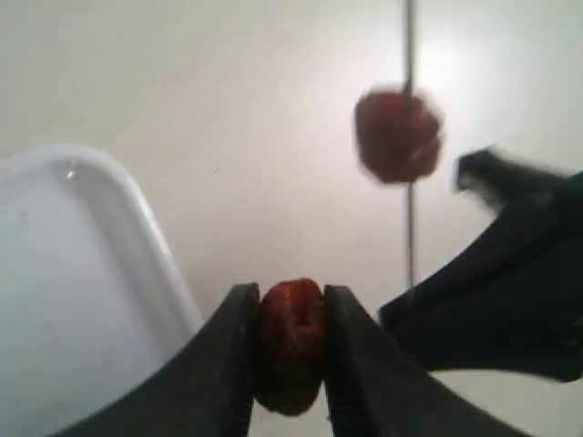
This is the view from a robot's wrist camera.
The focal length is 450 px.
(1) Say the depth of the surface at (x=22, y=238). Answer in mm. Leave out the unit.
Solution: 177
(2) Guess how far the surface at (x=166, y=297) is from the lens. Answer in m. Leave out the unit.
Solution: 0.207
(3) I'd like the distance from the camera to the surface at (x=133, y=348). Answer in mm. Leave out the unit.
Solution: 199
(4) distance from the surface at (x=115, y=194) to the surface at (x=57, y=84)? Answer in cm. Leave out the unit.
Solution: 5.1
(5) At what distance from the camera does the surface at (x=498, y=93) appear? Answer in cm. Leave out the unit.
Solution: 39.4
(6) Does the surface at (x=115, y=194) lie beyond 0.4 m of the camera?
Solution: No
